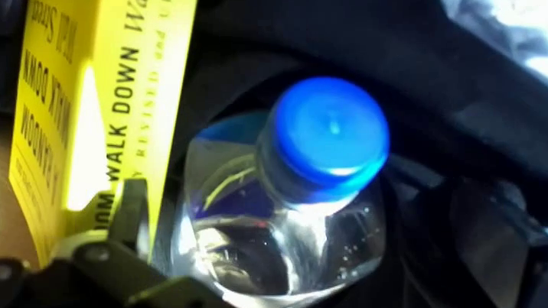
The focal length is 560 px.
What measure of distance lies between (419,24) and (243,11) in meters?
0.048

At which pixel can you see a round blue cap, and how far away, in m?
(333, 134), 0.149 m

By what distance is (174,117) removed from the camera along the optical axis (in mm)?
169

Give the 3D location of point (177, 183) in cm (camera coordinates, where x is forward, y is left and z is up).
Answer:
(18.5, 3.3, -1.0)

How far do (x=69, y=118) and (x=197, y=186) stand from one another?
0.046 metres

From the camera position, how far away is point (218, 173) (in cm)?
17.9

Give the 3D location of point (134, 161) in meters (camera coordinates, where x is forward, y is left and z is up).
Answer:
(0.169, 0.043, -0.002)

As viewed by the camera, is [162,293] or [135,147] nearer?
[162,293]

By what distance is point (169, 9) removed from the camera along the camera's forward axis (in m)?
0.158

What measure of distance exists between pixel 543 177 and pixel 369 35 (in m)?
0.057

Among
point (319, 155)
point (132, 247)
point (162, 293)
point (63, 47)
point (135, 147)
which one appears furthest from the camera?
point (63, 47)

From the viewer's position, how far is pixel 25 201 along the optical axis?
245 mm

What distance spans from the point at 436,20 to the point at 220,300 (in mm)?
97

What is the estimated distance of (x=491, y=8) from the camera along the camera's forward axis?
152 mm

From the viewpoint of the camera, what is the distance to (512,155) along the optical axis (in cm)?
15.4

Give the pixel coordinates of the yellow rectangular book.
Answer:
(112, 40)

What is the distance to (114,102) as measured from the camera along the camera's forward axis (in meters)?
0.161

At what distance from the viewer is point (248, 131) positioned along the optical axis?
0.578 ft

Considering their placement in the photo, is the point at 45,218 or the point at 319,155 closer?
the point at 319,155

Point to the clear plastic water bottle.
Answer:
(284, 201)
